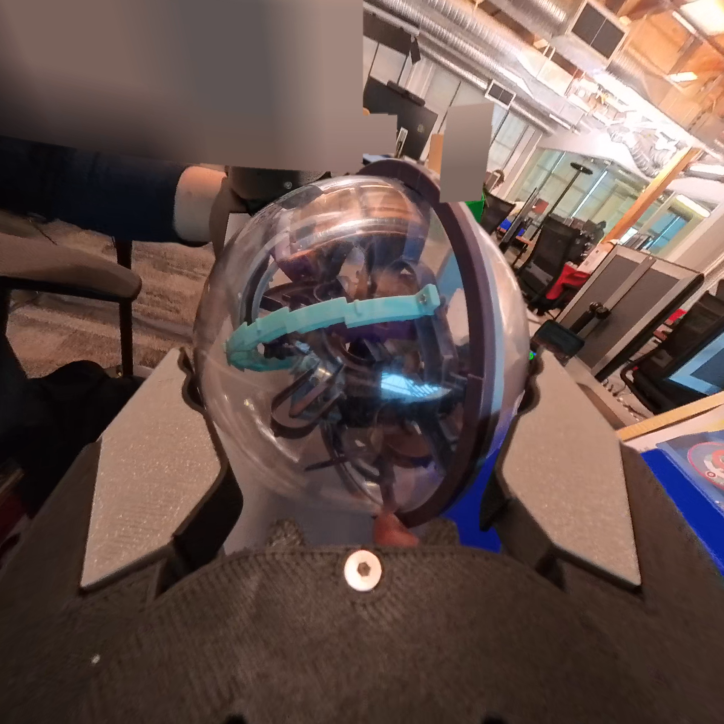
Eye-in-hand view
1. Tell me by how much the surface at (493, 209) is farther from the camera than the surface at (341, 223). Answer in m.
Roughly 2.031 meters
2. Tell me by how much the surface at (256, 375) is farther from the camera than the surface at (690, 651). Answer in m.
Roughly 0.061 meters
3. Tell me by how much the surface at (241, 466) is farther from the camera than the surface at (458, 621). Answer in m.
Roughly 0.183 meters
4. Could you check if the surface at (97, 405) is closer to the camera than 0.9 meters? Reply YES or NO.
YES
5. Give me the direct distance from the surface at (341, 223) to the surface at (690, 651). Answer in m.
Roughly 0.126 meters
